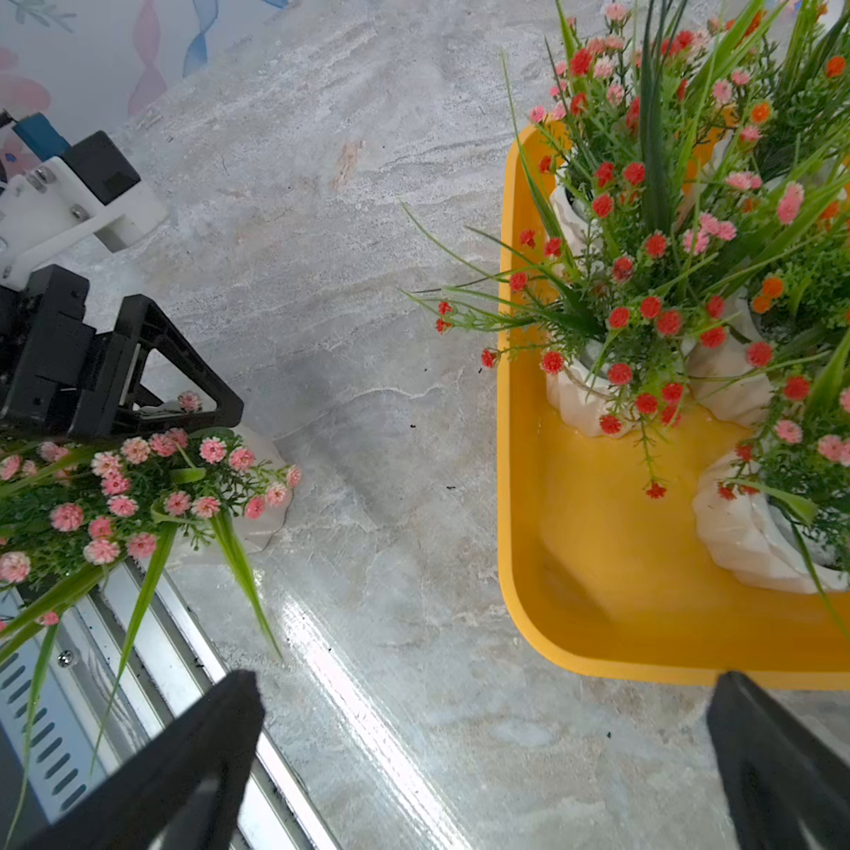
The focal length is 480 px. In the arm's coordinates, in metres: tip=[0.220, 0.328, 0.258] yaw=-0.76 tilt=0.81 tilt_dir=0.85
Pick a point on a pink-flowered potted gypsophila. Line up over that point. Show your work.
Pink-flowered potted gypsophila: at (27, 515)
Spot straight below the gripper: (508, 637)
Offset right in the picture ≈ -0.202 m
Offset up in the picture ≈ 0.050 m
Picture right, in the arm's axes = (cos(yaw), sin(yaw)) = (cos(-0.76), sin(-0.76)) = (0.725, -0.689)
Picture up, in the arm's axes = (-sin(yaw), cos(yaw)) = (0.689, 0.725)
Move = offset right · picture right + offset up · picture up = -0.202 · (0.725, -0.689) + 0.050 · (0.689, 0.725) = (-0.112, 0.175) m
Target = tip + move = (0.220, 0.328) + (-0.112, 0.175) = (0.108, 0.503) m
Length of the move = √((-0.112)² + 0.175²) = 0.208 m
Already lined up (within 0.02 m)? 0.208 ≥ 0.02, so no
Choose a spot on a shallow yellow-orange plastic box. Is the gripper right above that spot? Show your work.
Shallow yellow-orange plastic box: at (622, 600)
Spot straight below the gripper: (508, 637)
Offset right in the picture ≈ 0.079 m
Offset up in the picture ≈ 0.023 m
Picture right, in the arm's axes = (cos(yaw), sin(yaw)) = (cos(-0.76), sin(-0.76)) = (0.725, -0.689)
Picture up, in the arm's axes = (-sin(yaw), cos(yaw)) = (0.689, 0.725)
Move = offset right · picture right + offset up · picture up = 0.079 · (0.725, -0.689) + 0.023 · (0.689, 0.725) = (0.073, -0.038) m
Target = tip + move = (0.220, 0.328) + (0.073, -0.038) = (0.293, 0.290) m
Length of the move = √(0.073² + (-0.038)²) = 0.082 m
Lined up (within 0.02 m)? 0.082 ≥ 0.02, so no
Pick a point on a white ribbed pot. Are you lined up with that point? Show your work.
White ribbed pot: at (749, 547)
Spot straight below the gripper: (508, 637)
Offset right in the picture ≈ 0.141 m
Offset up in the picture ≈ 0.049 m
Picture right, in the arm's axes = (cos(yaw), sin(yaw)) = (cos(-0.76), sin(-0.76)) = (0.725, -0.689)
Picture up, in the arm's axes = (-sin(yaw), cos(yaw)) = (0.689, 0.725)
Move = offset right · picture right + offset up · picture up = 0.141 · (0.725, -0.689) + 0.049 · (0.689, 0.725) = (0.136, -0.062) m
Target = tip + move = (0.220, 0.328) + (0.136, -0.062) = (0.356, 0.266) m
Length of the move = √(0.136² + (-0.062)²) = 0.149 m
Lined up (within 0.02 m)? 0.149 ≥ 0.02, so no
